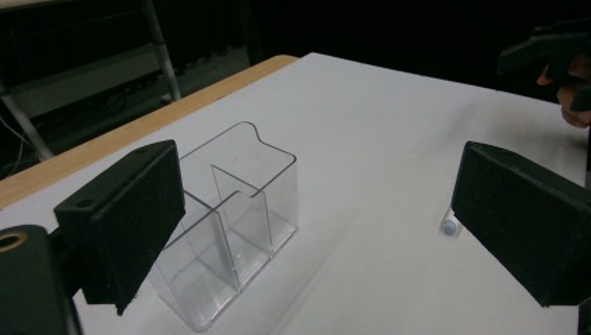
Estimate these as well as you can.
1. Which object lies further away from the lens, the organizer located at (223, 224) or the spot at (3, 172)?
The spot at (3, 172).
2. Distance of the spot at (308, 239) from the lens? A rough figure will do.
29cm.
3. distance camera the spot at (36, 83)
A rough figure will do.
136cm.
